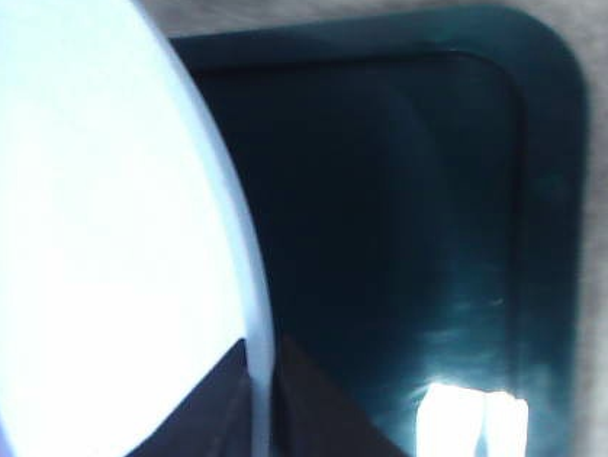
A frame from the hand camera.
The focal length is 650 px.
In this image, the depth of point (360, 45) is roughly 15.6 centimeters.
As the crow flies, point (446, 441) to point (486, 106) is 7.8 centimeters.
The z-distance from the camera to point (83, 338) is 16.6 centimeters.
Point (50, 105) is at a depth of 15.5 centimeters.
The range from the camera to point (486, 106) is 14.7 centimeters.
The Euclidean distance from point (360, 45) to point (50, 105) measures 7.7 centimeters.
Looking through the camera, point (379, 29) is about 15.3 centimeters away.
